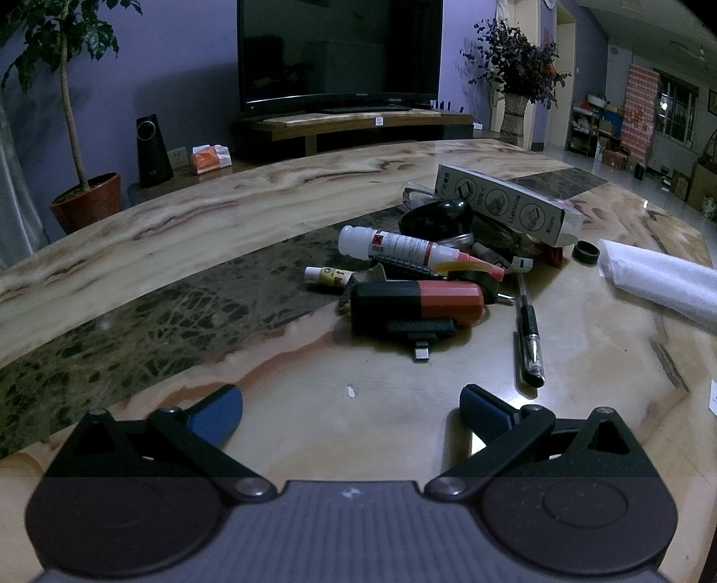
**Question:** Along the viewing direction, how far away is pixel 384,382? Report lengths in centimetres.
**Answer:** 16.9

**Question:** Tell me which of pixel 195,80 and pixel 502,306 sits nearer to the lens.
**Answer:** pixel 502,306

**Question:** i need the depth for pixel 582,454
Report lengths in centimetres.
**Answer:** 5.9

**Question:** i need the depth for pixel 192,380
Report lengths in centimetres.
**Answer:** 16.5

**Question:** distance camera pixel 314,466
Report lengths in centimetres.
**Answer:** 13.1

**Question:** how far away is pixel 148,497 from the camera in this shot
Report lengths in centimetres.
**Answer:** 4.6

